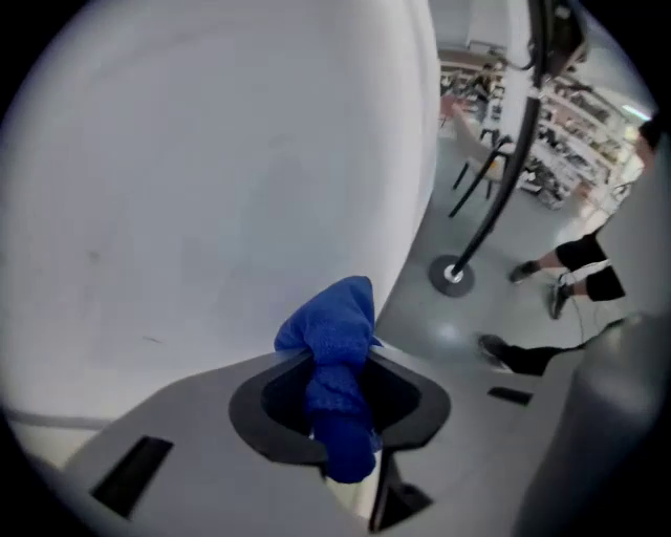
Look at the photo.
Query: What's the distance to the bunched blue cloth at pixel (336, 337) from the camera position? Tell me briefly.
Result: Maybe 9.2 centimeters.
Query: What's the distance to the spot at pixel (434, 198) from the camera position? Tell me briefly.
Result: Maybe 116.6 centimeters.
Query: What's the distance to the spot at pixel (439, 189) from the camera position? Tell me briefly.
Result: Maybe 120.6 centimeters.
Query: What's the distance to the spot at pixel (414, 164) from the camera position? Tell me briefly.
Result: Maybe 40.5 centimeters.
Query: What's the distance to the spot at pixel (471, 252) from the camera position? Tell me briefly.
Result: Maybe 61.5 centimeters.
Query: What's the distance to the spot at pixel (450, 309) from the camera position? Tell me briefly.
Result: Maybe 76.6 centimeters.
